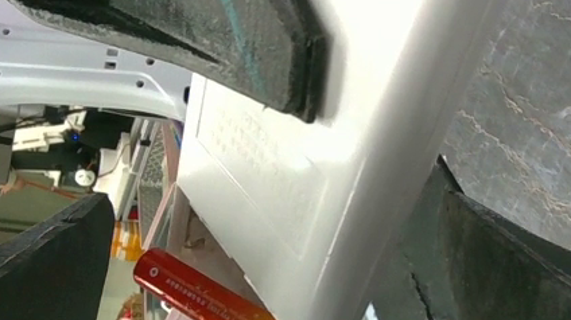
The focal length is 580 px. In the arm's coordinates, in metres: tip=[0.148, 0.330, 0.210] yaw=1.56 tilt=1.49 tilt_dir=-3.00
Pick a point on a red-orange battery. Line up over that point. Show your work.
Red-orange battery: pixel (216, 308)
Where the gripper would land: (273, 204)
Offset right in the picture ≈ -0.001 m
Offset up in the picture ≈ -0.027 m
Picture right, in the arm's axes = (cos(yaw), sin(yaw)) = (cos(1.56), sin(1.56)) = (0.011, 1.000)
Picture up, in the arm's axes = (-sin(yaw), cos(yaw)) = (-1.000, 0.011)
Move = offset right × picture right + offset up × picture up = -0.001 × (0.011, 1.000) + (-0.027) × (-1.000, 0.011) = (0.027, -0.001) m
Goal = tip + move = (0.148, 0.330) + (0.027, -0.001) = (0.175, 0.329) m
Length of the move = √(0.027² + (-0.001)²) = 0.027 m
Lined up before moving (within 0.02 m)? 0.027 ≥ 0.02, so no
